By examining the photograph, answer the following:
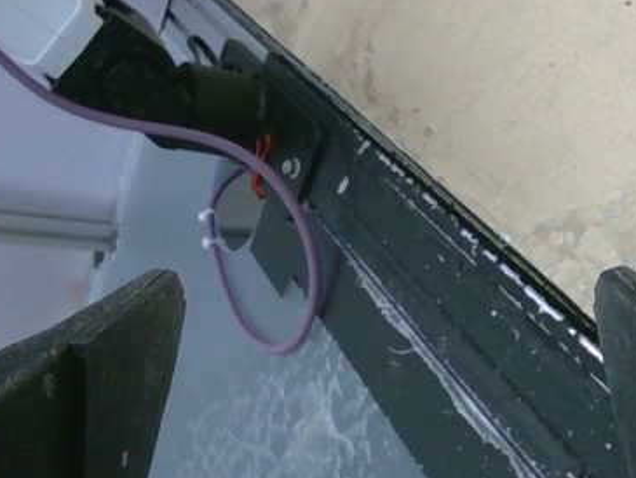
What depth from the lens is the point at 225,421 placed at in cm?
57.3

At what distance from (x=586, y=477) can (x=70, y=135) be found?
0.67m

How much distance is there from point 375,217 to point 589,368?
0.563ft

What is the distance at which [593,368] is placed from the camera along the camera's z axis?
29.2 cm

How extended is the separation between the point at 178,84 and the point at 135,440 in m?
0.41

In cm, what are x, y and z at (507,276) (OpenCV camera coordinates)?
(8.7, 1.7, 33.7)

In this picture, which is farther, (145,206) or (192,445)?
(145,206)

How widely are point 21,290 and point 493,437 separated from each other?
82.4 centimetres

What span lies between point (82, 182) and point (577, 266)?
660mm

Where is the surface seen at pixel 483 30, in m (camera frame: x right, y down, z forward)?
(0.084, -0.105, 0.369)

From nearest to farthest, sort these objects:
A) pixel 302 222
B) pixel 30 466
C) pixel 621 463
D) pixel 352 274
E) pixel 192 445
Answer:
pixel 30 466 < pixel 621 463 < pixel 352 274 < pixel 302 222 < pixel 192 445

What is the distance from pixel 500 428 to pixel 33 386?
0.892ft

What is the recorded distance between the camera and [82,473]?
10.7 centimetres

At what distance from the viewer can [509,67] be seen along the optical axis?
351mm

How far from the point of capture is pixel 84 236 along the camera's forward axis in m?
0.87

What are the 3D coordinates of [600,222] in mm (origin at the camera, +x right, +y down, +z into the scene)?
(115, -7, 297)

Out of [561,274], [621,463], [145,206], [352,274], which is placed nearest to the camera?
[621,463]

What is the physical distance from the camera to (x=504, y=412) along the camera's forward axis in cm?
33.1

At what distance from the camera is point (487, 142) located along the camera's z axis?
36.1 centimetres

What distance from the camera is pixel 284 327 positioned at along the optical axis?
509 mm

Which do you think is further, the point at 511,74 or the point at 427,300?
the point at 427,300

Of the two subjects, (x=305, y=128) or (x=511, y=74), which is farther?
(x=305, y=128)

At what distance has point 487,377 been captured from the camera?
1.126 ft
